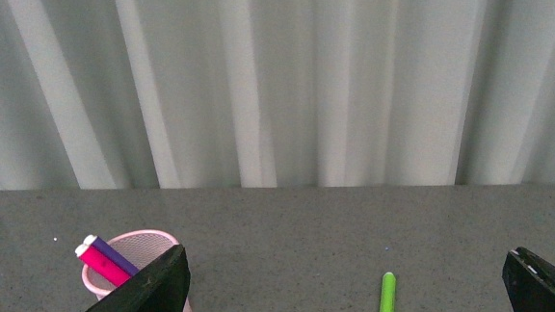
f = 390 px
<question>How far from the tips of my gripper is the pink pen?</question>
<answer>33.9 centimeters.</answer>
